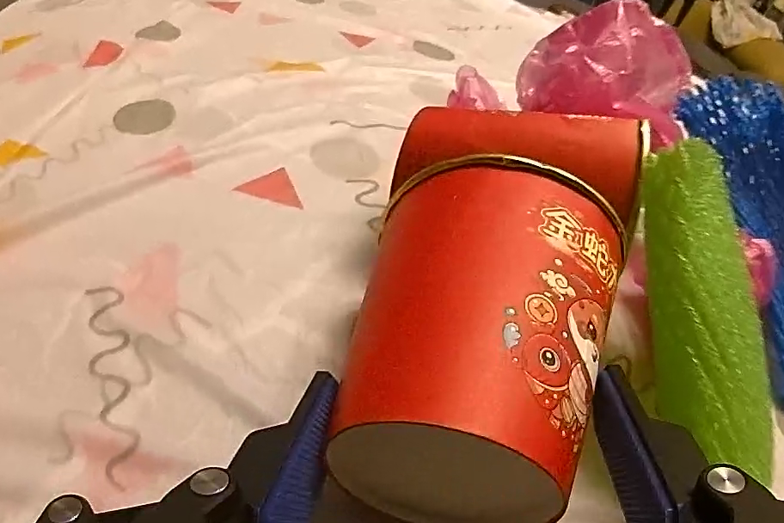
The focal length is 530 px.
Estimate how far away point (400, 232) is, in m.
0.131
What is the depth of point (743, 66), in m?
2.180
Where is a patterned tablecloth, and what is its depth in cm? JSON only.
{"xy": [45, 221], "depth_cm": 14.6}
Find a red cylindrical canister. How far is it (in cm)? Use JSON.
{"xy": [475, 324], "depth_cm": 10.2}
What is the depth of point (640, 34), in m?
0.216
